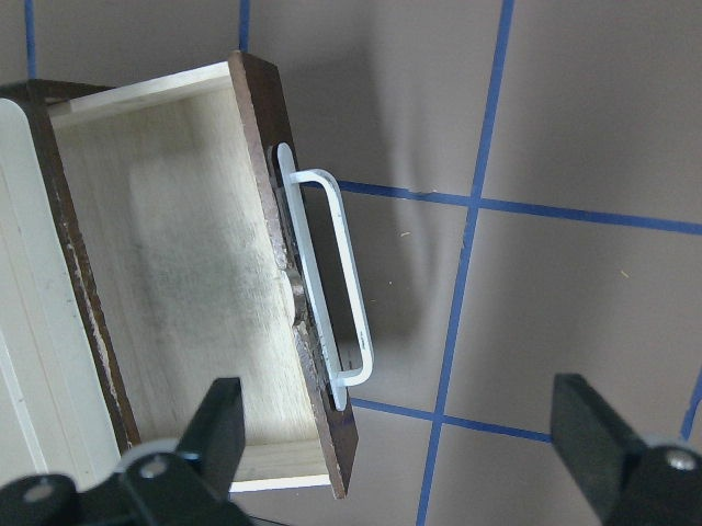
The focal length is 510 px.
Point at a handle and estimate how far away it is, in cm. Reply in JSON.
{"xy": [342, 378], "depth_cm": 37.3}
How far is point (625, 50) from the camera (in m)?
0.42
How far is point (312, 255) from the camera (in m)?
0.36
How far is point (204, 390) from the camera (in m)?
0.43
